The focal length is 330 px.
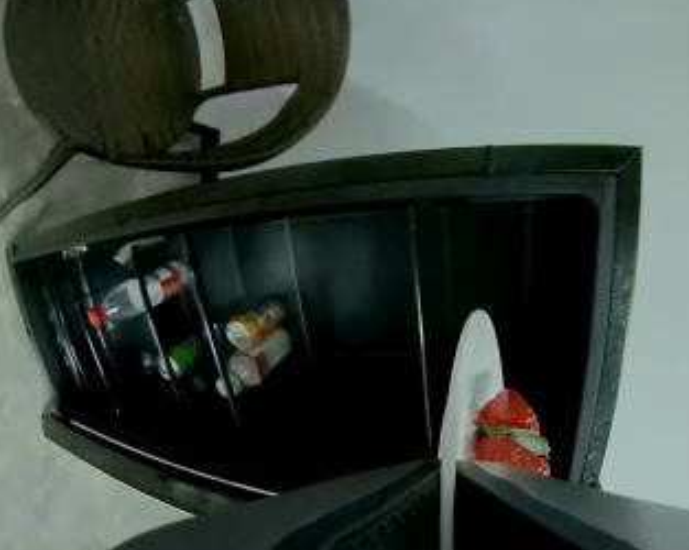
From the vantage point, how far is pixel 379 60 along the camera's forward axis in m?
0.773

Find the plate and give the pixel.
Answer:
(467, 421)

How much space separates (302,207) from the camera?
284 millimetres

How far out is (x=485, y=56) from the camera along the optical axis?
663 mm

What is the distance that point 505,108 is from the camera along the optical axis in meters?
0.667

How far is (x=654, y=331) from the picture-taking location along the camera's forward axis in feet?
1.866

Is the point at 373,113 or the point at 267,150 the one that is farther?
the point at 373,113

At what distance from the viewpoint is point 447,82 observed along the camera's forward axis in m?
0.712

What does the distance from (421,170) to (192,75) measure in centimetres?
68.3

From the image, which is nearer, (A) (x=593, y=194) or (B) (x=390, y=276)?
(A) (x=593, y=194)

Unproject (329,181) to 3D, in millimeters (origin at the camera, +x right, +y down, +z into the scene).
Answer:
(-14, -73, 264)

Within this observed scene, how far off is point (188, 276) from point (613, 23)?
1124 millimetres

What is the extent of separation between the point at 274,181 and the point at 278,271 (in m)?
0.388

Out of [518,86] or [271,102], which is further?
[271,102]

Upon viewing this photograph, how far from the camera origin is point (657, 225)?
54.3cm

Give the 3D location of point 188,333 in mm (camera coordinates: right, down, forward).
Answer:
(-367, 129, 776)

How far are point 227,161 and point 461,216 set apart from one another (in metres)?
0.396

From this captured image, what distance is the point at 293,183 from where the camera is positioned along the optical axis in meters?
0.277
